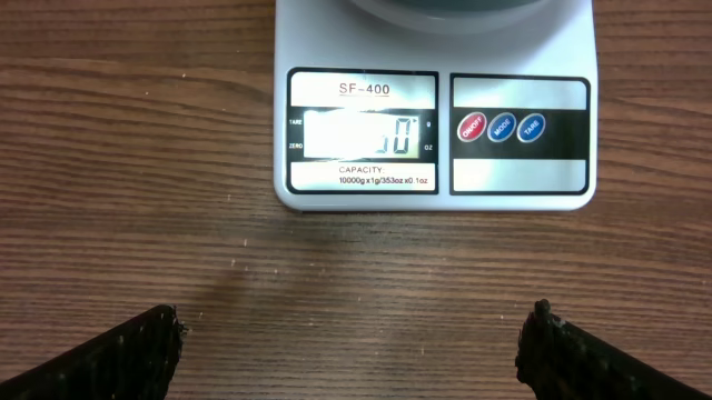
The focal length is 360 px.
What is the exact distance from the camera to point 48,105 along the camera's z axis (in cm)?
16.9

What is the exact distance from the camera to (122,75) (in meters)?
0.174

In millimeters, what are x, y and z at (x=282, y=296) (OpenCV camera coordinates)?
(-35, 44, 168)

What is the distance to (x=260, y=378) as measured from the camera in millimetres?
163

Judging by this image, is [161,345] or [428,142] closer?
[161,345]

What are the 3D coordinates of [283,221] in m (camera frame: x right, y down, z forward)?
(-0.035, 0.010, 0.172)

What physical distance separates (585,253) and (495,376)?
0.076 metres

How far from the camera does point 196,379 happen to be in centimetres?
16.1

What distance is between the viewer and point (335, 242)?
0.173 metres

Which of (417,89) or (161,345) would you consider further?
(417,89)

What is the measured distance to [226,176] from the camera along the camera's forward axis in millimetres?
172

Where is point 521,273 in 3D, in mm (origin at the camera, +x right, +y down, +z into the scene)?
(81, 36, 178)

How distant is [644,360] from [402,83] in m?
0.181

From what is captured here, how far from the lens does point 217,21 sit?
0.593 feet

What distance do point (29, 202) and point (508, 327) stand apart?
232 millimetres

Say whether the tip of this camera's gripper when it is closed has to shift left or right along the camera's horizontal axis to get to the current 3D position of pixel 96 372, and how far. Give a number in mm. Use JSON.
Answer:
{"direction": "left", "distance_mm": 48}

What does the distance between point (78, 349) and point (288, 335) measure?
0.345ft

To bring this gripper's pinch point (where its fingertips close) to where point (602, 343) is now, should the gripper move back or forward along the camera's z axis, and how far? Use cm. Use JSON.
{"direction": "back", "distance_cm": 2.1}

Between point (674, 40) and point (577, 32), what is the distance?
0.080 meters

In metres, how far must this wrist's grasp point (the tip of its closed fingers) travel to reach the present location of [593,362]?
0.054

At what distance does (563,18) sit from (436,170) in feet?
0.316

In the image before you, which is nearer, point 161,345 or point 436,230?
point 161,345

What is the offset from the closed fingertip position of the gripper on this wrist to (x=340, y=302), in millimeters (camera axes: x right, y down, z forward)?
(-7, 14, 74)

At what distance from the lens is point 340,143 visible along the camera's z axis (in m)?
0.161

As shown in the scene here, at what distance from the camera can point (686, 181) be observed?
0.628ft
